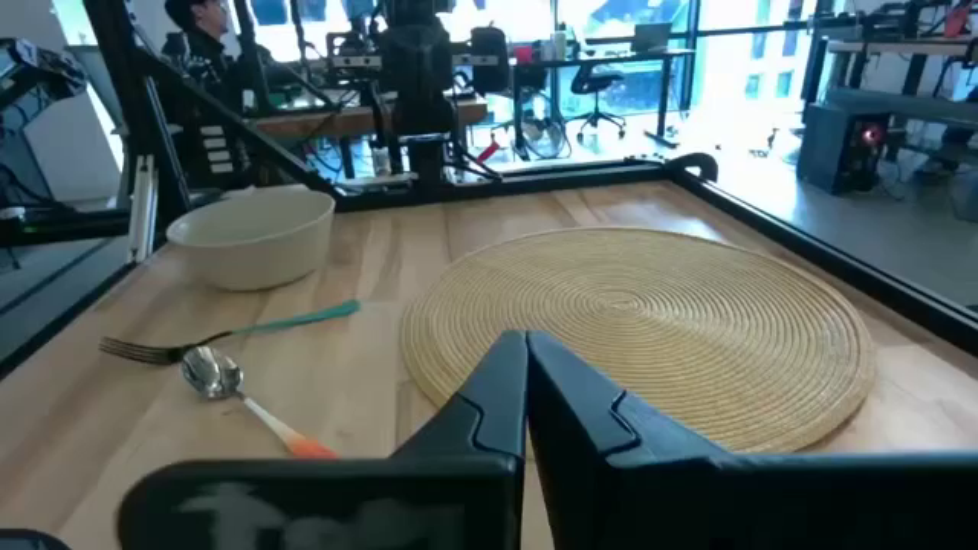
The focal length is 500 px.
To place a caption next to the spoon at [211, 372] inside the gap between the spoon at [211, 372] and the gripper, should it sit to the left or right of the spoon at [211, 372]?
Right
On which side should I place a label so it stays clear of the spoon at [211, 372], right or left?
Right
